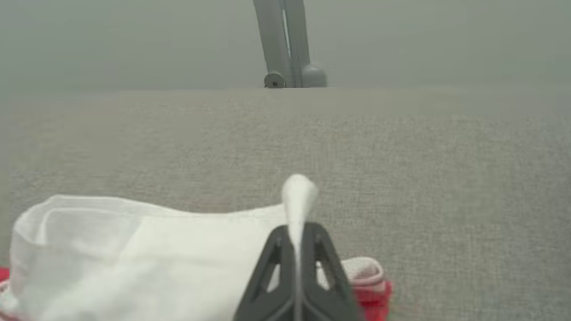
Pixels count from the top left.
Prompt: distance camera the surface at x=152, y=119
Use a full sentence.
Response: The surface at x=152, y=119 sits 35.6 cm from the camera.

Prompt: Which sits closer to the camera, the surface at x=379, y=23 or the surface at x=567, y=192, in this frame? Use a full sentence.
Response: From the camera's viewpoint, the closer of the surface at x=379, y=23 and the surface at x=567, y=192 is the surface at x=567, y=192.

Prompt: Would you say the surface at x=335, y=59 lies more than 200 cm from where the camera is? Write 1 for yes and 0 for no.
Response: 0

